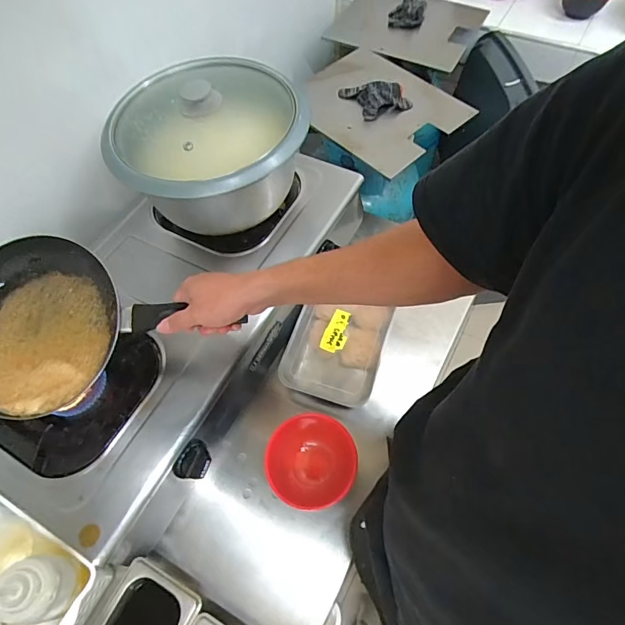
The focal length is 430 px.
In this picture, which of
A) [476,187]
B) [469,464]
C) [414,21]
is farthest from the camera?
[414,21]

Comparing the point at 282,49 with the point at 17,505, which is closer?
the point at 17,505

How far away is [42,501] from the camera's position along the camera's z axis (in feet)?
1.718

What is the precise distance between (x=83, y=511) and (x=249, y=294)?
13.20 inches

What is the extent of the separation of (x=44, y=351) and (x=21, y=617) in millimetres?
290

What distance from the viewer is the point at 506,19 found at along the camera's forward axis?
43.00 inches

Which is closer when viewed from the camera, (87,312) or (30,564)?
(30,564)

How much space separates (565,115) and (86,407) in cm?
62.7

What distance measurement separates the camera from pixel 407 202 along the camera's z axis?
100.1 cm

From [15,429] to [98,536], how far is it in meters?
0.190

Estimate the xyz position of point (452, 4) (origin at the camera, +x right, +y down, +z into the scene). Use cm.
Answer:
(35.2, -77.3, 107.7)

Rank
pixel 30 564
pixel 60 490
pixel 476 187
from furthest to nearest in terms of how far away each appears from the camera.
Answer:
pixel 60 490, pixel 30 564, pixel 476 187

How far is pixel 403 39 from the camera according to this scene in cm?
102.3

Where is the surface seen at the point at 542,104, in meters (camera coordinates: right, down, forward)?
(0.136, -0.122, 0.252)

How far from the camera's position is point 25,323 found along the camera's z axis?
1.876 ft

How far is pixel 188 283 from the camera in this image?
50.0 centimetres

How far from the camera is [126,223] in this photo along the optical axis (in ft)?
2.370

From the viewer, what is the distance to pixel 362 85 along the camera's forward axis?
917 mm

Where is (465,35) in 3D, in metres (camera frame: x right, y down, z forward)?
(0.375, -0.679, 1.051)

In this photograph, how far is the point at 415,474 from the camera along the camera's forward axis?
0.357m

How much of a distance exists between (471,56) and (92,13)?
1236 mm

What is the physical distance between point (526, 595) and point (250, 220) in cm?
56.2

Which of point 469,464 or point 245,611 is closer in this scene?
point 469,464
